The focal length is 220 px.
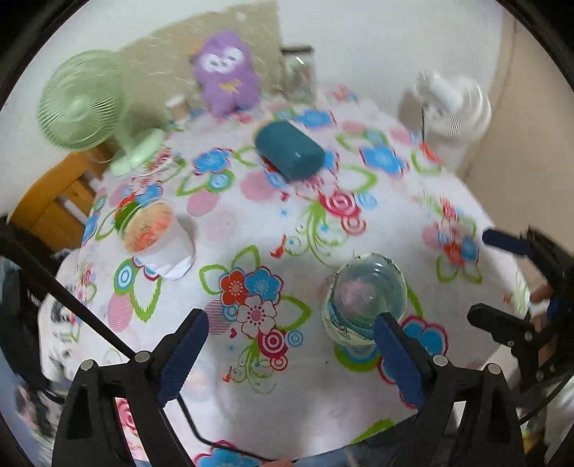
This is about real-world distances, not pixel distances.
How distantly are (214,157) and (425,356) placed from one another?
401 mm

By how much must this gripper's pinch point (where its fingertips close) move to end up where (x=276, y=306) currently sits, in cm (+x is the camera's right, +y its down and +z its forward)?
(-1.2, 2.2, 9.0)

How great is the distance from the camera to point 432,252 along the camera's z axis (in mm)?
229

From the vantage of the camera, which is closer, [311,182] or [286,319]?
[286,319]

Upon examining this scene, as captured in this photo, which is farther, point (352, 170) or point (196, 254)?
point (352, 170)

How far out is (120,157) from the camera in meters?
0.396

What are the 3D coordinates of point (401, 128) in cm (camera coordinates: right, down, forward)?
(23.4, -25.6, 36.4)

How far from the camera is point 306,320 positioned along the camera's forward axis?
0.211 m

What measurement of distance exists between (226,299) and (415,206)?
0.885 feet

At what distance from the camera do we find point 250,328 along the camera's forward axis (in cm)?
21.1

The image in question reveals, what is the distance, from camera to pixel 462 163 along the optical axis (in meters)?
0.960

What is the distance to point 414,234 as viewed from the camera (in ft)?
0.798

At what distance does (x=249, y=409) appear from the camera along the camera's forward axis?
170mm

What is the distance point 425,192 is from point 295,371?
295mm

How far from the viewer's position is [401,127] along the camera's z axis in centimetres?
36.5

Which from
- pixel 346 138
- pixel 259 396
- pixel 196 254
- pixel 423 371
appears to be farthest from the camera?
pixel 346 138

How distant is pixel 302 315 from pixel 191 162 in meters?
0.331

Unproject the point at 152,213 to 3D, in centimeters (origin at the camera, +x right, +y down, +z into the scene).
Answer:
(-15.8, -4.3, 21.8)

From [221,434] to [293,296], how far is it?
16.9 cm

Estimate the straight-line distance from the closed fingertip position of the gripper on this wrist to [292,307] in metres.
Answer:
0.091

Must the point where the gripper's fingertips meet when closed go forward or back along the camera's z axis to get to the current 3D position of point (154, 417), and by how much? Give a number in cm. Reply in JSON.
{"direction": "back", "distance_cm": 8.9}

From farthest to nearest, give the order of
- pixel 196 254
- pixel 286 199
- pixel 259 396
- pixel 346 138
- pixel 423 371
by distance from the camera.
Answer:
pixel 346 138 > pixel 286 199 > pixel 196 254 > pixel 259 396 > pixel 423 371

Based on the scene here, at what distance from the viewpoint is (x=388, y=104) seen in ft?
2.087

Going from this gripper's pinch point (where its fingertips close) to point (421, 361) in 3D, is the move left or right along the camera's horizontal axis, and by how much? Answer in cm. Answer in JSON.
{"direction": "right", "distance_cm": 5.3}

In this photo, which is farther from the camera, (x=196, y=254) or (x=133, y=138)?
(x=133, y=138)

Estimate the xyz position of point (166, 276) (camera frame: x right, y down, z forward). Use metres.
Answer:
(-0.145, 0.030, 0.233)

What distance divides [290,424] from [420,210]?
0.300 metres
